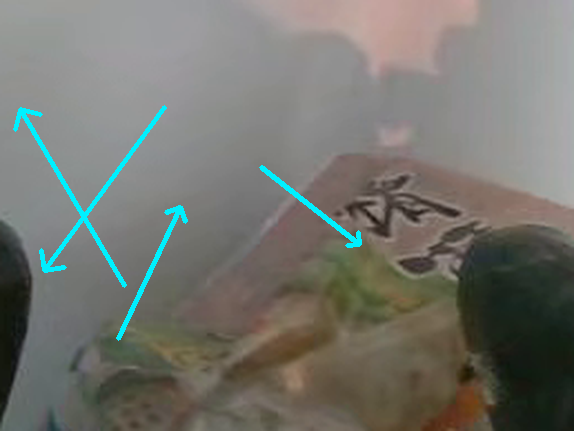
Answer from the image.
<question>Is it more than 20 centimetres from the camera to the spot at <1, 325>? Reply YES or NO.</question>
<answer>NO</answer>
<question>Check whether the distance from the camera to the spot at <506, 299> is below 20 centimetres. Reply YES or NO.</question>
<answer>YES</answer>
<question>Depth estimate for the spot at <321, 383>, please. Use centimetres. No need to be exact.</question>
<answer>12 centimetres</answer>
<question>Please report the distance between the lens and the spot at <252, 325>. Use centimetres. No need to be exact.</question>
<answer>13 centimetres</answer>
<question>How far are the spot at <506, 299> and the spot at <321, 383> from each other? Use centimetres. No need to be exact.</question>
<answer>3 centimetres</answer>
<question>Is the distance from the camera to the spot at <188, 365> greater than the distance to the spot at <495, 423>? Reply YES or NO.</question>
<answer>YES</answer>
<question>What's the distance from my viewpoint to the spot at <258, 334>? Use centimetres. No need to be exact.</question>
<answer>12 centimetres</answer>
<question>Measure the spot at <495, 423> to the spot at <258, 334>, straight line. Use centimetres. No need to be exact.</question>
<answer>4 centimetres</answer>
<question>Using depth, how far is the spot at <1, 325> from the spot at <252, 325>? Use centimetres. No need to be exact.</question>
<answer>5 centimetres</answer>
